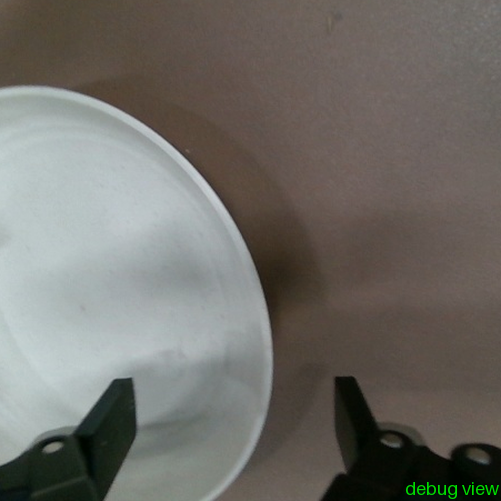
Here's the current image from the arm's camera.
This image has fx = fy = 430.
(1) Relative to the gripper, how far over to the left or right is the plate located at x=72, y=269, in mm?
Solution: Left 77 mm
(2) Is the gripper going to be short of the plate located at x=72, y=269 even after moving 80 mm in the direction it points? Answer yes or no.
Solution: No
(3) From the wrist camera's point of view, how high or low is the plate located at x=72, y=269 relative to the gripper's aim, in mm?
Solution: Up 40 mm
